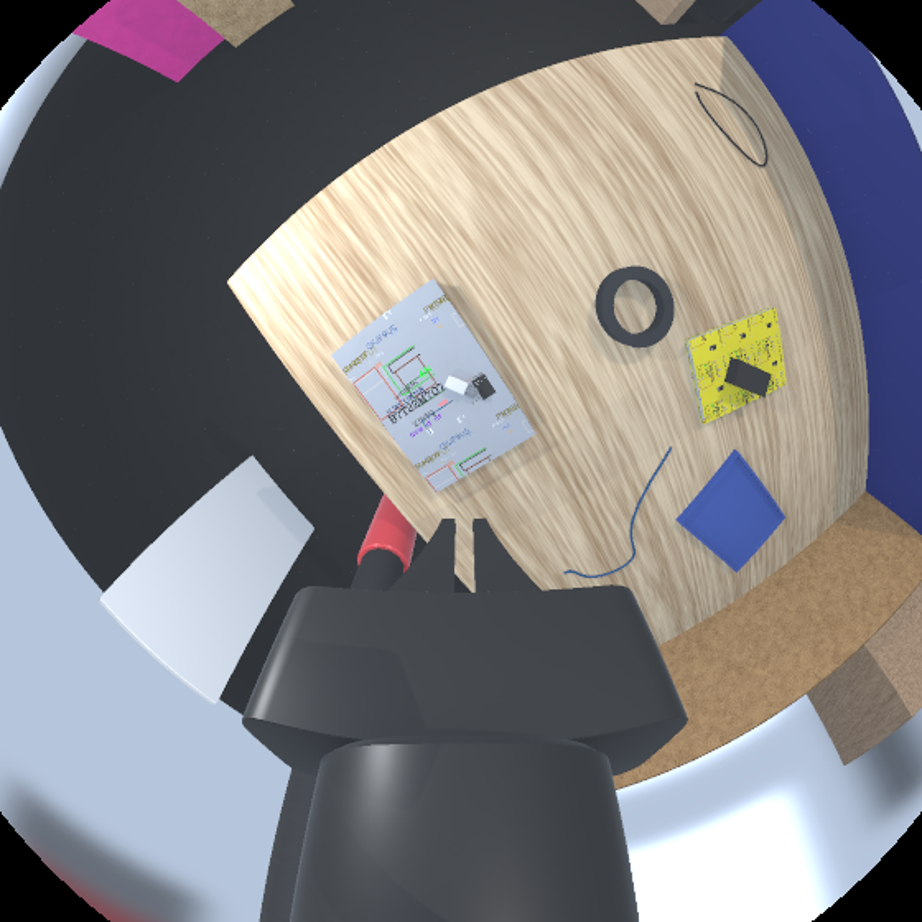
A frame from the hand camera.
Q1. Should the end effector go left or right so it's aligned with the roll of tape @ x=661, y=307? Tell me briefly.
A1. Right, that's it.

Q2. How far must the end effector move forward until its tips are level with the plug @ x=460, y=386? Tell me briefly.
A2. Still 29.2 cm.

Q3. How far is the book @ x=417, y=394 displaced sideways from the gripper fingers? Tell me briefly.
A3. About 6.0 cm left, I think.

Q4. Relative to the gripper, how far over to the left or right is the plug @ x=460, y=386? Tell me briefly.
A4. My estimate is 0.4 cm left.

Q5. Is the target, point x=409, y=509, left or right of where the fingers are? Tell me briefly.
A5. The answer is left.

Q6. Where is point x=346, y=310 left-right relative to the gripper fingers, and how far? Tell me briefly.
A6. About 15.6 cm left.

